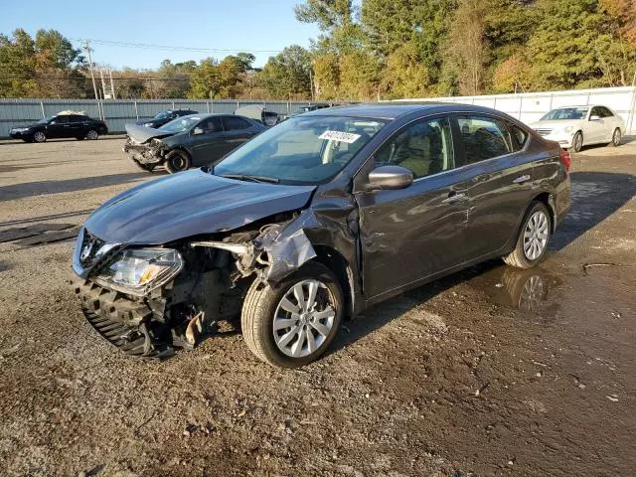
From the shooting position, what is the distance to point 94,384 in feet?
10.2

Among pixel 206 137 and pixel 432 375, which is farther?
pixel 206 137

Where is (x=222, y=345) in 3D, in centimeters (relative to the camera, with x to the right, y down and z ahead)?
(-71, 80, 362)

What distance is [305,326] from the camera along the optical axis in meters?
3.23

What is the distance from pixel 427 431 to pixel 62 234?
5911 millimetres

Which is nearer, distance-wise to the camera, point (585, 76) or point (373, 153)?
point (373, 153)

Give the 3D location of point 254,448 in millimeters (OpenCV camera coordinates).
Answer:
(-330, 1099, 2537)

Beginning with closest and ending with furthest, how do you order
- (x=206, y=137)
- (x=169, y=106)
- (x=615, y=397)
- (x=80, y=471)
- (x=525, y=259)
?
(x=80, y=471)
(x=615, y=397)
(x=525, y=259)
(x=206, y=137)
(x=169, y=106)

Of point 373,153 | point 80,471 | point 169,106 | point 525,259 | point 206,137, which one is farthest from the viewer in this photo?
point 169,106

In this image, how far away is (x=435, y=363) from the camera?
11.0 feet

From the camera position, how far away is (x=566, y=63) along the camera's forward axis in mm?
39438

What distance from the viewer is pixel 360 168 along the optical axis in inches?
135

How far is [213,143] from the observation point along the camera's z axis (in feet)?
43.4

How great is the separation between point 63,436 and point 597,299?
171 inches

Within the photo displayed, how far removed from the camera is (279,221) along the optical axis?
3164mm

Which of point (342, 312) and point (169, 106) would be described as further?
point (169, 106)

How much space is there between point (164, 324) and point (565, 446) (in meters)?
2.34

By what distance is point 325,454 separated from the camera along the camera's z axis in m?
2.49

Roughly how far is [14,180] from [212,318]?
1165 centimetres

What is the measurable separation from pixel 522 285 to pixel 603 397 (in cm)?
187

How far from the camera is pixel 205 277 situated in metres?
2.99

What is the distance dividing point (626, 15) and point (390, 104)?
4126 centimetres

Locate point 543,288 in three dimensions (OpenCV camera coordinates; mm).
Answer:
(2165, 483, 4668)
